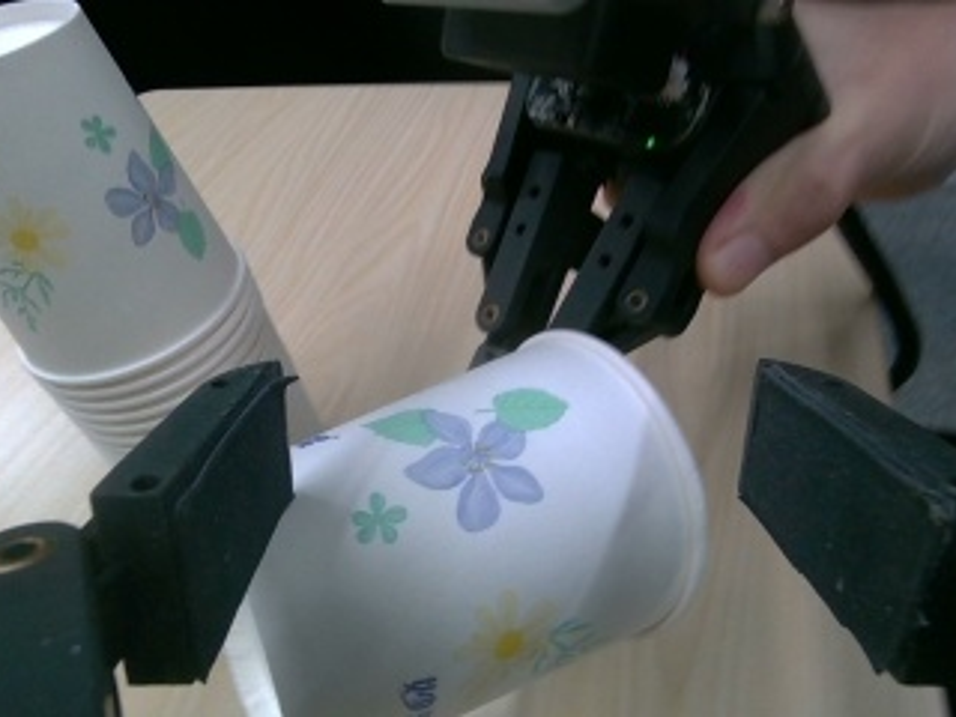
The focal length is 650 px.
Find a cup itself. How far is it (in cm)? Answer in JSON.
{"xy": [488, 545], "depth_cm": 10.9}
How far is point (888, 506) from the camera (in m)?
0.068
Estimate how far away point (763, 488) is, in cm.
9.2
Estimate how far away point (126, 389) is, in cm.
18.4
